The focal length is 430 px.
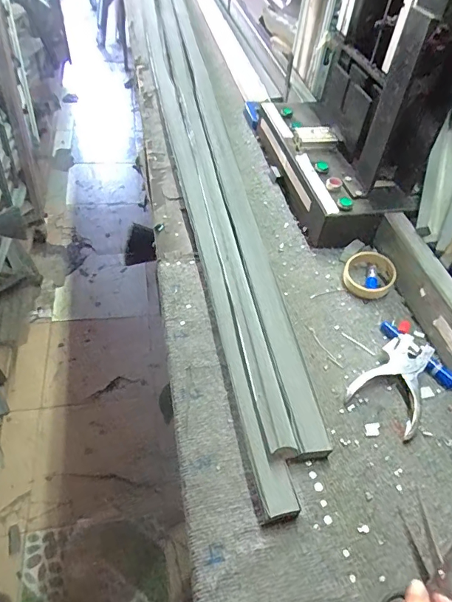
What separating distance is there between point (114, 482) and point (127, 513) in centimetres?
11.7

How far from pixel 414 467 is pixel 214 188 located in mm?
639

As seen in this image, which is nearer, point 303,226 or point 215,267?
point 215,267

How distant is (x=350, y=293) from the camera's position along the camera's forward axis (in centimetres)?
75.2

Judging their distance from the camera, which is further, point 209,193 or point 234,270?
point 209,193

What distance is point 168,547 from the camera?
4.146ft

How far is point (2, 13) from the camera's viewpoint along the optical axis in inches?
54.65

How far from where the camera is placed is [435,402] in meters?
0.618

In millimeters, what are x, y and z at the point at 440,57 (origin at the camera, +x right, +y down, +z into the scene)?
(320, -363, 636)

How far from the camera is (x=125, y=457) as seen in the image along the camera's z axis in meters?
1.444

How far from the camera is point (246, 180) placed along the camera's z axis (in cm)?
96.3

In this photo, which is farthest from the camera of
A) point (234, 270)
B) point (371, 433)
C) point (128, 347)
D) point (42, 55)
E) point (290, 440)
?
point (42, 55)

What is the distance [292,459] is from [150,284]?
1487 millimetres

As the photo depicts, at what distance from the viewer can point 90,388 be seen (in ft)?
5.304

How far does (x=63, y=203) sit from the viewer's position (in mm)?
2427

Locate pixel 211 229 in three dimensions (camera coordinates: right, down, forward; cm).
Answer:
(-2.7, -13.5, 80.3)

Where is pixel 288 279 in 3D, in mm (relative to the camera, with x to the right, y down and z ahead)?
(112, -38, 765)

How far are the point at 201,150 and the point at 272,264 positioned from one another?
407mm

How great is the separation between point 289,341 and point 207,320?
136 millimetres

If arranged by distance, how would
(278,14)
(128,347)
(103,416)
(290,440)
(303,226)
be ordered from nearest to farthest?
(290,440)
(303,226)
(278,14)
(103,416)
(128,347)

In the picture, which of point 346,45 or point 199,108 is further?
point 199,108

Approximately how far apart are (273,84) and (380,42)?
0.561 meters

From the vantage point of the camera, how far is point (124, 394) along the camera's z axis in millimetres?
1620
